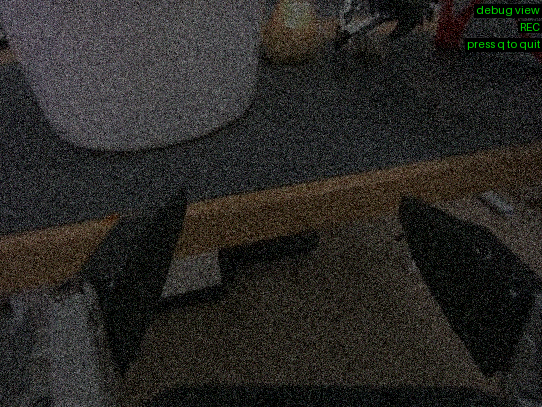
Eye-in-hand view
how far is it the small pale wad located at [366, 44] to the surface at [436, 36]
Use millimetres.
168 mm
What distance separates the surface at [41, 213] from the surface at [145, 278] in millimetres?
117 mm
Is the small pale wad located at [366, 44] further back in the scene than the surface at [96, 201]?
Yep
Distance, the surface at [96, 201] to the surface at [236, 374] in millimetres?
851 mm
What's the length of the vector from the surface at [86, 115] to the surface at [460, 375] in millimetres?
1122 mm
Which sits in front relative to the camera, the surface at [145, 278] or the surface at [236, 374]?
The surface at [145, 278]
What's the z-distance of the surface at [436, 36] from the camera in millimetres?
484 mm
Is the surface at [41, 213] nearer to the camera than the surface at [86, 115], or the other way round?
The surface at [41, 213]
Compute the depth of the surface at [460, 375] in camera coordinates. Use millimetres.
893 mm
